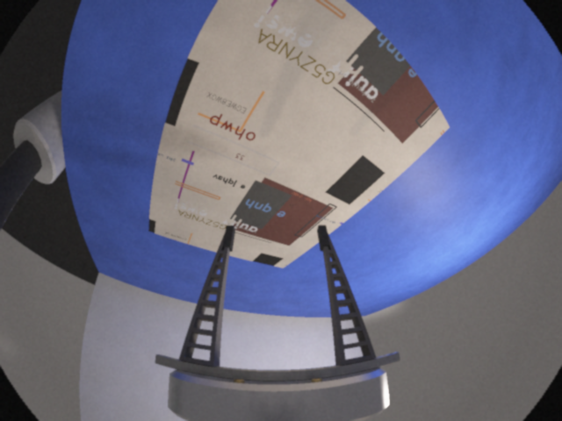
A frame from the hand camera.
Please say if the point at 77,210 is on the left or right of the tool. Left
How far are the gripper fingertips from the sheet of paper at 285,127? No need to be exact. 7 cm
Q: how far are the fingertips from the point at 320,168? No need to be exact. 7 cm
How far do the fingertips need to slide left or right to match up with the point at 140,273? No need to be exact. 29 cm left
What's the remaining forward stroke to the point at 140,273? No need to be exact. 4 cm
